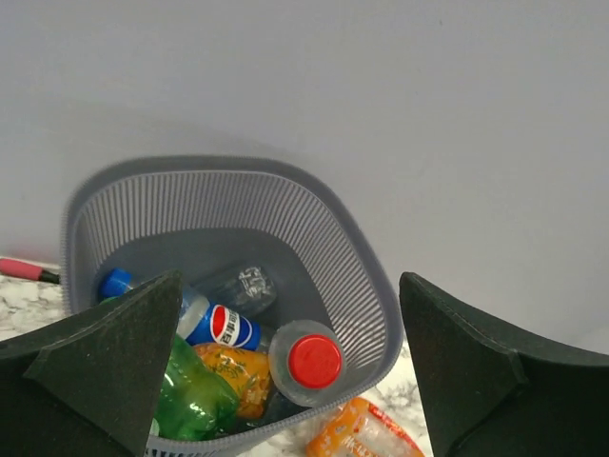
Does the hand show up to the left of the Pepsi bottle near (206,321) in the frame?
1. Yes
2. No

2

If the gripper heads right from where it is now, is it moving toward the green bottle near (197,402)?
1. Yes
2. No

2

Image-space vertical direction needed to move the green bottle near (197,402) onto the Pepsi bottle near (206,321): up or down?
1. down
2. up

2

